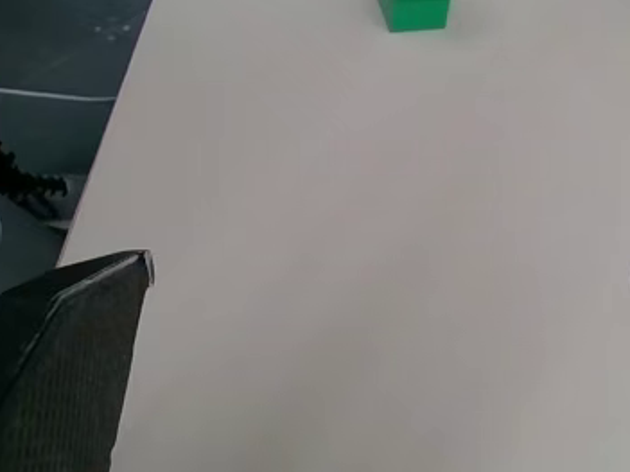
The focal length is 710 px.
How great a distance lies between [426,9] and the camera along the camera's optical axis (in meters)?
0.350

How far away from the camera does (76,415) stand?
0.247ft

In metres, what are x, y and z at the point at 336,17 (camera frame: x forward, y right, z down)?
(0.369, 0.012, -0.115)

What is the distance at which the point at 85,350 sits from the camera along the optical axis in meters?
0.079

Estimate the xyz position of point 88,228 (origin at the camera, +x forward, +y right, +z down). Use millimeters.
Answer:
(290, -91, -3)

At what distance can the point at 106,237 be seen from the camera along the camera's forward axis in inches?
11.29

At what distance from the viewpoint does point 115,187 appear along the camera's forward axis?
304 millimetres

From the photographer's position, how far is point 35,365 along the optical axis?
0.221ft

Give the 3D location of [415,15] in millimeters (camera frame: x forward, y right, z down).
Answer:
(353, 51, -111)

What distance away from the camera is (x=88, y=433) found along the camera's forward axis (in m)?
0.079

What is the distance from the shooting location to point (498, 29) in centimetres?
36.0

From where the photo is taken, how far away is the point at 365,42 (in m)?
0.357
